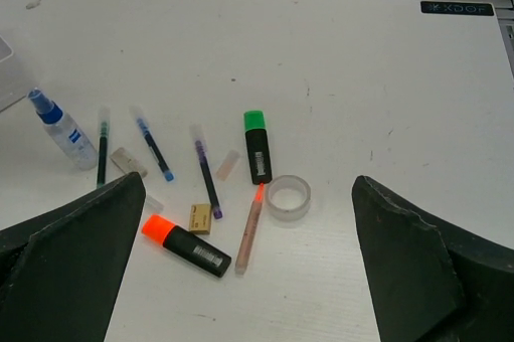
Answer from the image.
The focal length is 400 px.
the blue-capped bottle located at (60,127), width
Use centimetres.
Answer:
2.9 cm
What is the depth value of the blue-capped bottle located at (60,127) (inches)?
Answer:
17.5 in
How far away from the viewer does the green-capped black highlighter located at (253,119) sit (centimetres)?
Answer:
51.1 cm
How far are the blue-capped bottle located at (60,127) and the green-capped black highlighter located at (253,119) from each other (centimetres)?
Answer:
22.8 cm
